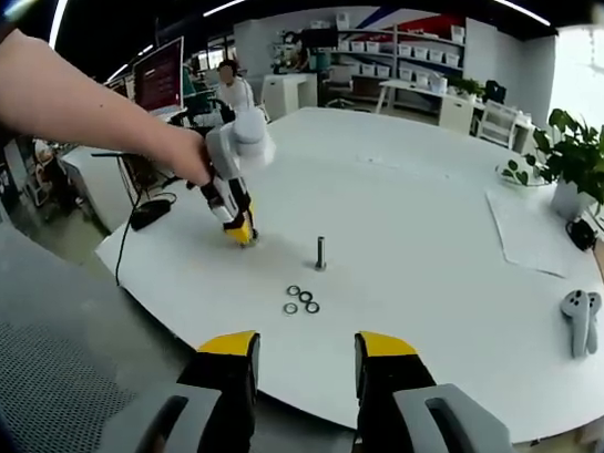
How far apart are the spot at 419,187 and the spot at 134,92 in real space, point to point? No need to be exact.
~108 centimetres
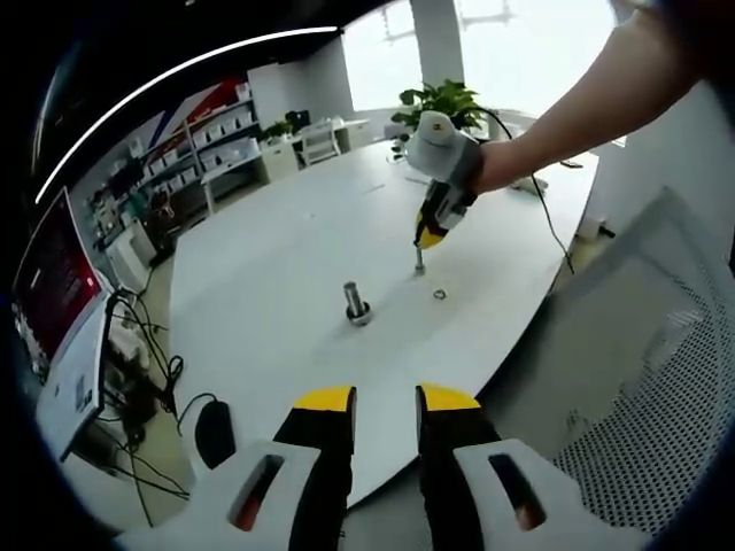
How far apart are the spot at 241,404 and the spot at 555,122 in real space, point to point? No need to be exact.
~54 centimetres
